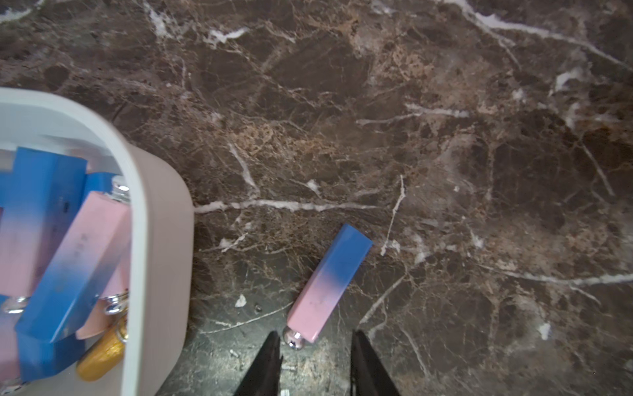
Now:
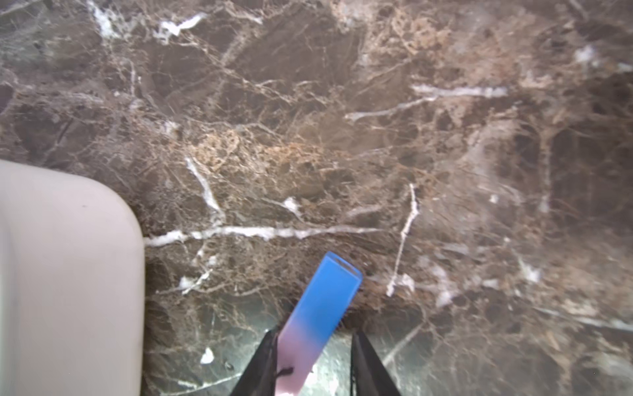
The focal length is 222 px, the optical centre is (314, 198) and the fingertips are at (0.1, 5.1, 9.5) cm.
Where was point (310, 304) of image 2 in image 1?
[336, 260]
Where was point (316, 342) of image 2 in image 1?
[338, 288]
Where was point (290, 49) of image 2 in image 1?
[317, 65]
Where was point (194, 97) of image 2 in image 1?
[236, 95]
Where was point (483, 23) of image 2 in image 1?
[455, 64]
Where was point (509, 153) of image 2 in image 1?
[468, 157]
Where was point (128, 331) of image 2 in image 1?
[186, 275]
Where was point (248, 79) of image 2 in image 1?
[282, 85]
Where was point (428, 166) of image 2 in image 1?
[413, 163]
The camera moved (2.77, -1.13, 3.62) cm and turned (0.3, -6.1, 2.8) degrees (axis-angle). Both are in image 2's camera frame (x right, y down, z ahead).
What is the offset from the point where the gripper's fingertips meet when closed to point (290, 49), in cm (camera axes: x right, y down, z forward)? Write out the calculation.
Same point in image 1: (317, 65)
Lens distortion: small
Corrected for the turn = (317, 65) rotated by (-0.3, 6.1, -2.8) degrees = (334, 65)
Disparity in x = 334 - 290 = 44 px
Pixels from centre = 334 - 314 = 20 px
Depth = (focal length * move right - pixels from centre * move ahead) / disparity = (222 * 2.77 - 20 * 3.62) / 44 = (614.94 - 72.4) / 44 = 542.54 / 44 = 12.3 cm
Right of the camera ~ -1.3 cm
Down from the camera ~ -7.7 cm
Offset = (right, down, depth) - fingertips = (-1.3, -7.7, 12.3) - (0.1, 5.1, 9.5) = (-1.4, -12.8, 2.8) cm
Is that point where the fingertips would close? no
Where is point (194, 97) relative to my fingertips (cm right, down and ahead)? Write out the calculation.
Same point in image 1: (236, 95)
Lens distortion: small
Corrected for the turn = (236, 95) rotated by (-0.3, 6.1, -2.8) degrees = (257, 103)
Disparity in x = 257 - 194 = 63 px
Pixels from centre = 257 - 314 = -57 px
Depth = (focal length * move right - pixels from centre * move ahead) / disparity = (222 * 2.77 - (-57) * 3.62) / 63 = (614.94 - (-206.34)) / 63 = 821.28 / 63 = 13.0 cm
Right of the camera ~ -7.0 cm
Down from the camera ~ -5.5 cm
Offset = (right, down, depth) - fingertips = (-7.0, -5.5, 13.0) - (0.1, 5.1, 9.5) = (-7.1, -10.6, 3.5) cm
Is that point where the fingertips would close? no
